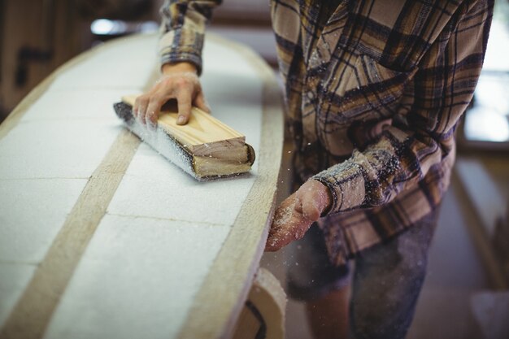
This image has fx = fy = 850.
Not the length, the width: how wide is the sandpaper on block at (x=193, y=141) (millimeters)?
About 87 mm across.

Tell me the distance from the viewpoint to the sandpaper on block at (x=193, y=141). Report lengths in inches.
Approximately 47 in.

